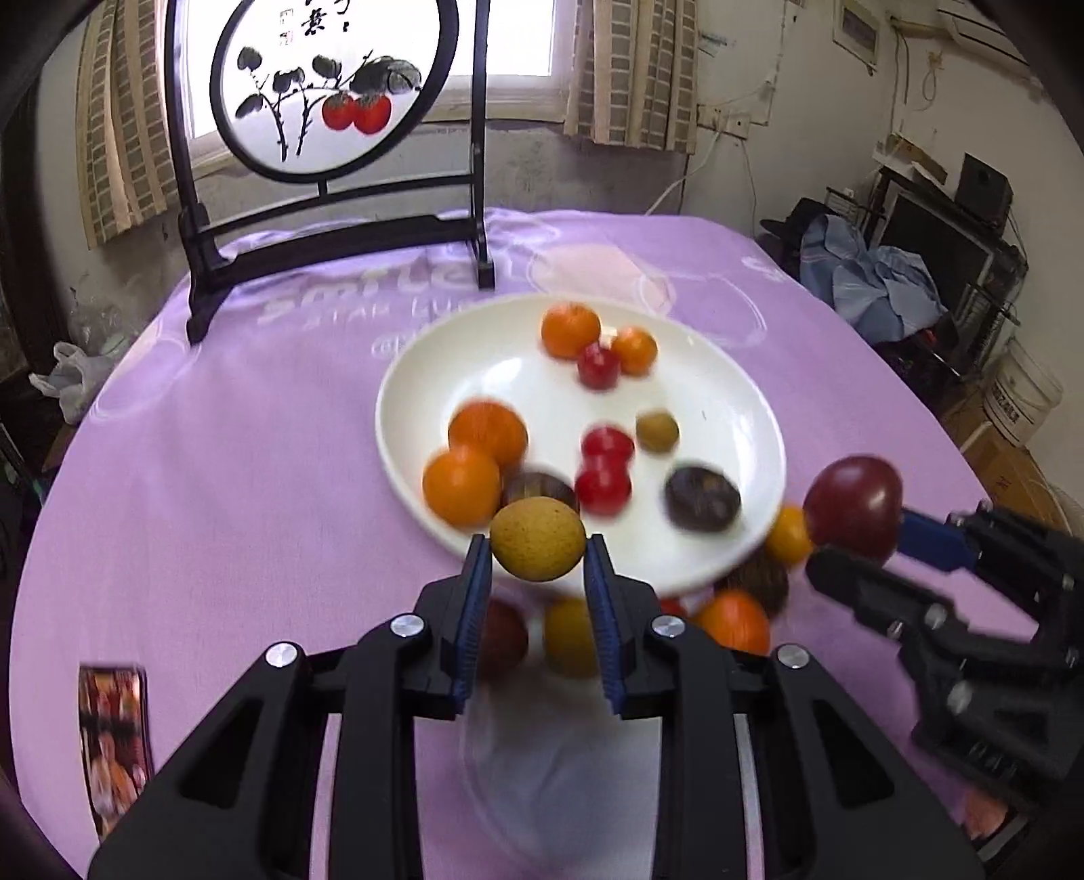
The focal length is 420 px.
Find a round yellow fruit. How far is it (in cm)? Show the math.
Location: (537, 539)
Endpoints: (492, 551), (583, 528)
Size in the image = sqrt((583 - 492)^2 + (551 - 528)^2) = 94 px
Actual size ≈ 2.6 cm
Depth = focal length * actual size / size in the image = 420 * 2.6 / 94 = 11.6 cm
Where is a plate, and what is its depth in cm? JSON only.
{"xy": [434, 380], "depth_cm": 27.8}
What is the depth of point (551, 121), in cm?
80.0
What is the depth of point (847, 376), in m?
0.34
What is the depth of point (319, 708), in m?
0.06
